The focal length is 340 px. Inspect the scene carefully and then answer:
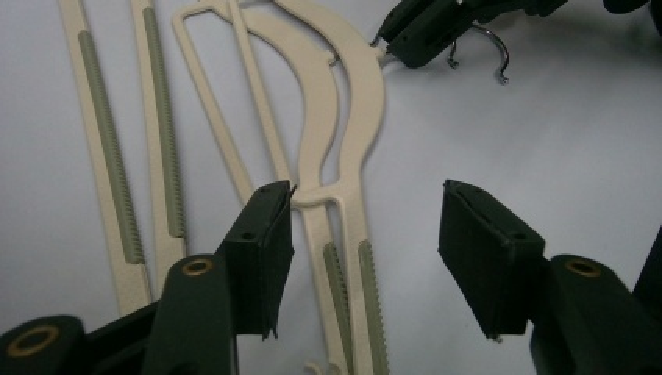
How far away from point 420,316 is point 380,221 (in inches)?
1.66

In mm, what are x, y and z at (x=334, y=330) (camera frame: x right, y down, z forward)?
(1, 54, 128)

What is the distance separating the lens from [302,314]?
0.433 ft

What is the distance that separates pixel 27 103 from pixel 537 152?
0.866ft

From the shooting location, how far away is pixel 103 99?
0.581 feet

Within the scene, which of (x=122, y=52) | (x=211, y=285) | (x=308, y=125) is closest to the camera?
(x=211, y=285)

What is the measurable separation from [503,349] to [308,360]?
0.074m

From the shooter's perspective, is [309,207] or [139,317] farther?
[309,207]

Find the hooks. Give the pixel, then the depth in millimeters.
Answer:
(503, 50), 201 millimeters

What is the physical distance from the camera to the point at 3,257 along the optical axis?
13.9 cm

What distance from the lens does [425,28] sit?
0.171m

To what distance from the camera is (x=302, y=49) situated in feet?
0.640

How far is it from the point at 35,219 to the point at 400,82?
0.618 ft

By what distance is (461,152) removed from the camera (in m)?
0.169

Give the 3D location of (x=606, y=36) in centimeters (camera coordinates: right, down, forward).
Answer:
(17.2, -9.4, 21.0)

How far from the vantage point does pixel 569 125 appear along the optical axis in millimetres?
178

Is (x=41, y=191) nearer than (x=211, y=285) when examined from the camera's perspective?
No

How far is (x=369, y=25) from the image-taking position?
0.210m
